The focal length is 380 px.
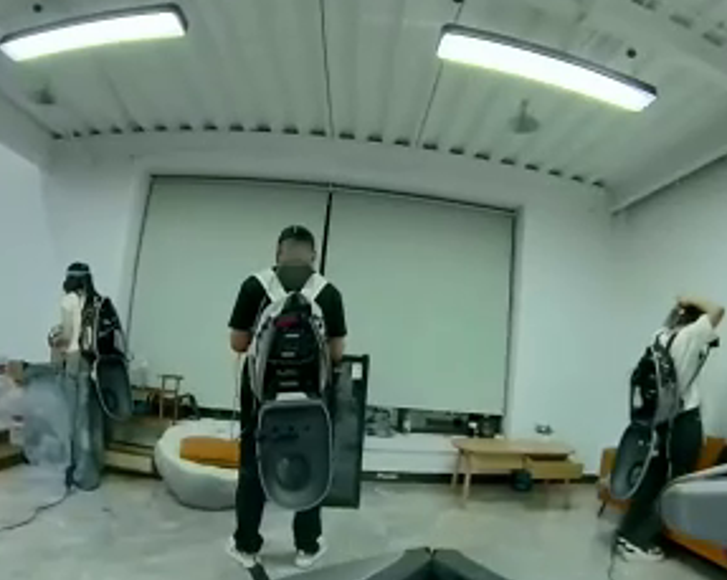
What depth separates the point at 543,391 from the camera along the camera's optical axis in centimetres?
319.9

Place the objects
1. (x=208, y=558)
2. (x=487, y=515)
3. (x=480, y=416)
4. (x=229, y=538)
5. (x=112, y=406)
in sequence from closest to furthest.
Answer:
1. (x=208, y=558)
2. (x=229, y=538)
3. (x=487, y=515)
4. (x=112, y=406)
5. (x=480, y=416)

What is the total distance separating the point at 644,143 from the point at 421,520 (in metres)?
3.483

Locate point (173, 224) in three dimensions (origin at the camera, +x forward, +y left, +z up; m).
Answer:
(3.775, 1.902, 0.697)

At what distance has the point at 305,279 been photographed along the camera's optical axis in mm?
1791

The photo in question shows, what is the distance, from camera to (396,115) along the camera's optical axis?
3.138m

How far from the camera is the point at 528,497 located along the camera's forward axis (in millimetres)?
2576

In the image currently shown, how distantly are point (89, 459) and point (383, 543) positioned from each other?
2225mm

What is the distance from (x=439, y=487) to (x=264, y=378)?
2107 millimetres

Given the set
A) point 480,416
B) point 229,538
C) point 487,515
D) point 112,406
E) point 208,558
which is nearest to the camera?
point 208,558

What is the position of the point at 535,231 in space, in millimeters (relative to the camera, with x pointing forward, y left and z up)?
(3503, -1649, 612)

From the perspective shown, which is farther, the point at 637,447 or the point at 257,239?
the point at 257,239

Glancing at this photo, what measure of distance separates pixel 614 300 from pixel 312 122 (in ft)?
10.968

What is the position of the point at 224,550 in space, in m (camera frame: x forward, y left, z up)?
(1.672, 0.781, -1.324)

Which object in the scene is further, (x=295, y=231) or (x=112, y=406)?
(x=112, y=406)

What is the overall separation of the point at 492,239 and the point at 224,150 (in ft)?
8.963

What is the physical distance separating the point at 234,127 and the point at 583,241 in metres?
3.555

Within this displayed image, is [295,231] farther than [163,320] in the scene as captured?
No

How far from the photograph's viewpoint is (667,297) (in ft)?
8.650

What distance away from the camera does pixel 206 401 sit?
134.89 inches

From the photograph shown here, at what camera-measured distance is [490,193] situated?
3.563 metres

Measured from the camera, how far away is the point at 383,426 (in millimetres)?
3249

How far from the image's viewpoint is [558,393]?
317.3 cm
